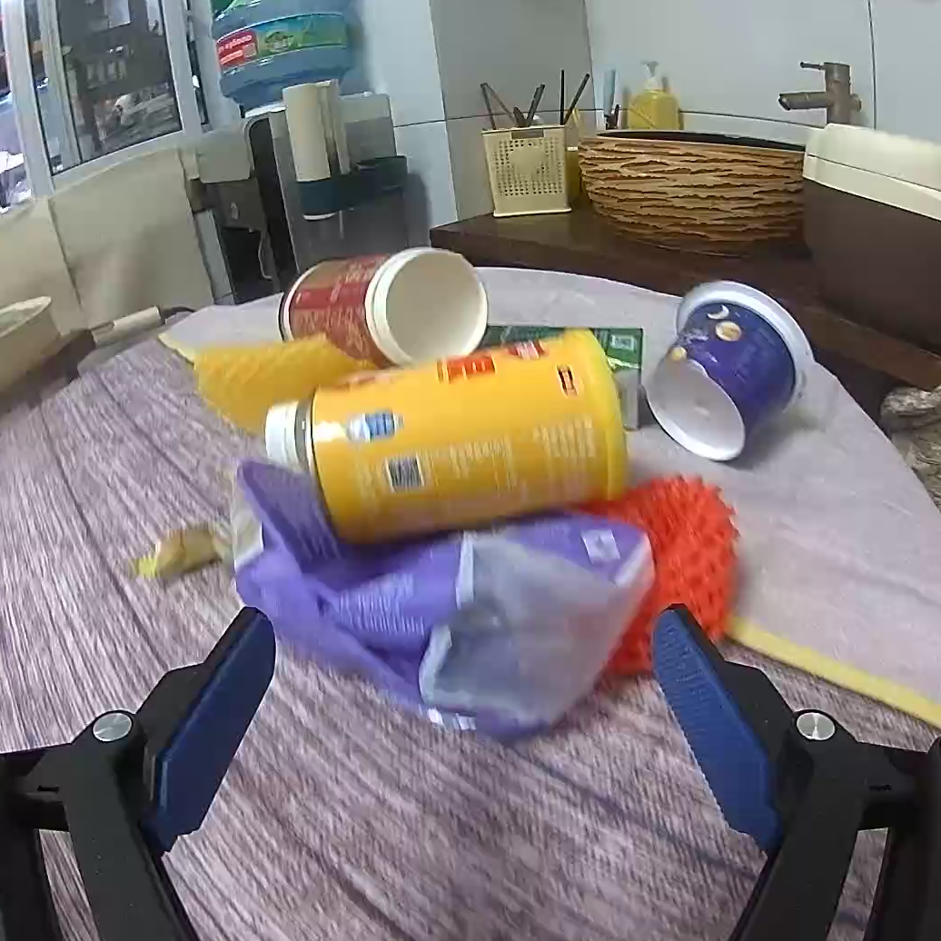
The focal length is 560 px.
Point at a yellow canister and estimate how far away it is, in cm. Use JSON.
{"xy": [505, 430], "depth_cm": 19.1}
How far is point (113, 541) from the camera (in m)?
0.29
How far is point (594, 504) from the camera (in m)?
0.21
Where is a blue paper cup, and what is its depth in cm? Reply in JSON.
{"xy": [737, 365], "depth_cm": 25.1}
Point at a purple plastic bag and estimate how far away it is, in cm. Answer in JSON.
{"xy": [495, 628], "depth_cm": 15.9}
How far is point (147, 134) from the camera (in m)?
0.94
